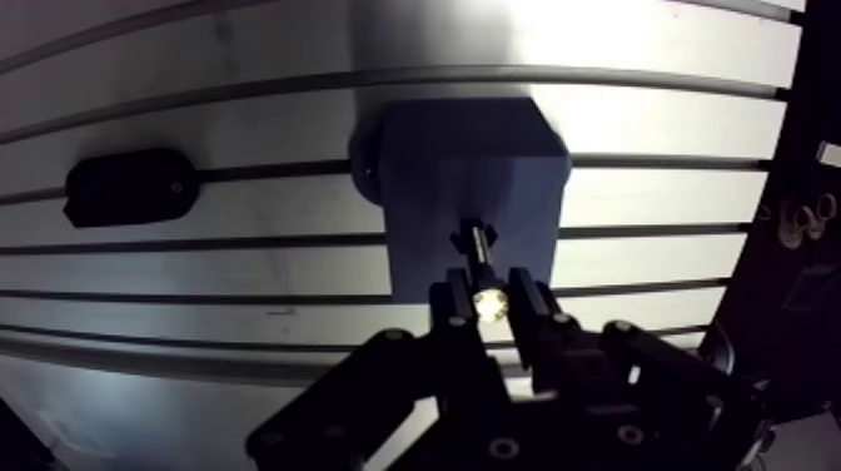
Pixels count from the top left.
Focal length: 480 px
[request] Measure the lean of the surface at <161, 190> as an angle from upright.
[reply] approx. 75 deg
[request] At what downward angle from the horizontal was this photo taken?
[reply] approx. 54 deg
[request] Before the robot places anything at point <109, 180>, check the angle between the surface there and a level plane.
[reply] approx. 34 deg
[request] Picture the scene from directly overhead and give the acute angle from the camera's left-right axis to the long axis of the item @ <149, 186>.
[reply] approx. 1 deg
